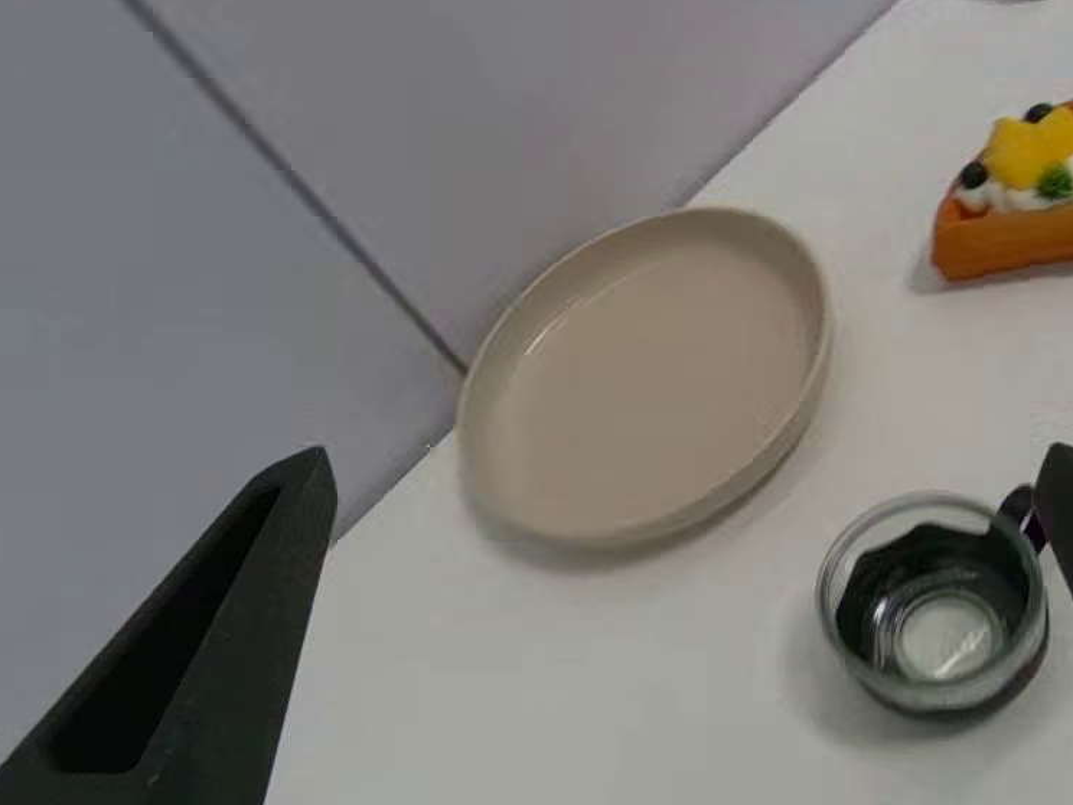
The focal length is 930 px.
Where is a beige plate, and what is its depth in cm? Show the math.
Location: (649, 365)
Endpoints: (471, 485), (821, 275)
Apparent size = √((821 - 471)² + (485 - 275)²) = 408 px
Physical size ≈ 20.8 cm
Distance from the camera = focal length × physical size / apparent size = 930 × 20.8 / 408 = 47.4 cm
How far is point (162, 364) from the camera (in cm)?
47.4
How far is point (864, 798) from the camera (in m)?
0.344
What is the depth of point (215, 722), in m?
0.081
